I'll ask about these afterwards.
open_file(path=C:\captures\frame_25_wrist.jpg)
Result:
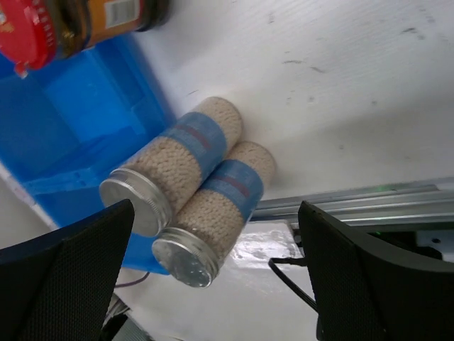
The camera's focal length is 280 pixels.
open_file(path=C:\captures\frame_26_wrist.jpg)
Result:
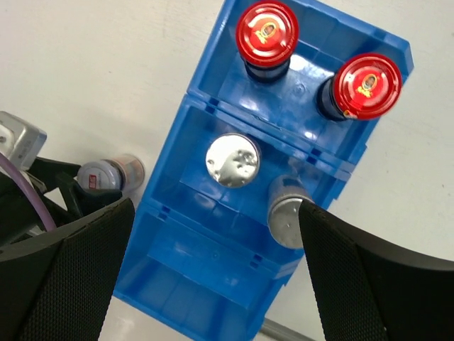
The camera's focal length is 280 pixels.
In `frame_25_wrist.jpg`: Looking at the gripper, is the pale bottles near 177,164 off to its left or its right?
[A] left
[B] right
A
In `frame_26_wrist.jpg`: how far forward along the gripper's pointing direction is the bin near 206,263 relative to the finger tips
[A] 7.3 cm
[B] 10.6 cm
B
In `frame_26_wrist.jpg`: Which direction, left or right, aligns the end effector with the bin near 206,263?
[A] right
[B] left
B
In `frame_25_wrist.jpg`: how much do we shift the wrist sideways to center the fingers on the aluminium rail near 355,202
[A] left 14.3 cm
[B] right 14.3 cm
B
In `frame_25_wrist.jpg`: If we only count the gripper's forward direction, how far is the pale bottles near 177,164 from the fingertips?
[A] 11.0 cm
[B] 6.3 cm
B
